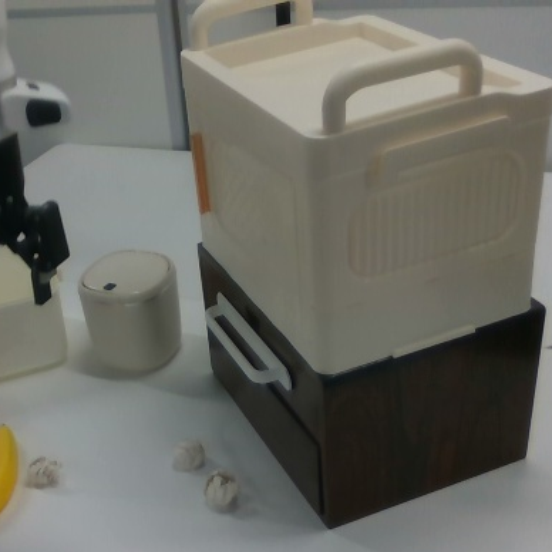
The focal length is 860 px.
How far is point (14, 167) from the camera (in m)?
0.79
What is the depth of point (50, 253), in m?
0.81
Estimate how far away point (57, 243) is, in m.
0.83
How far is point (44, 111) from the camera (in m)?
0.77
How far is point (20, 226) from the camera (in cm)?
83.2
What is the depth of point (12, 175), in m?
0.79
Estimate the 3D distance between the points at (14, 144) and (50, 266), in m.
0.12
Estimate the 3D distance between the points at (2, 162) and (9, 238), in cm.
7.4
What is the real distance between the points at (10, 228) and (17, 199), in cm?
2.9
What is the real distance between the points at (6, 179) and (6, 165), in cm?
1.3
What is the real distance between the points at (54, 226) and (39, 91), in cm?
12.3
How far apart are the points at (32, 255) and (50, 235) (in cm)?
3.2
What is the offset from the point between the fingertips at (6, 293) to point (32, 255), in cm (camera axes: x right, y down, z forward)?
3.4, -3.4, -5.5
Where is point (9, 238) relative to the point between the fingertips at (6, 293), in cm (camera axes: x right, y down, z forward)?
1.4, -4.9, -6.2
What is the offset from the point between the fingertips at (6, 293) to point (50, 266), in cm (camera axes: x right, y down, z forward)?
5.3, -2.2, -6.0
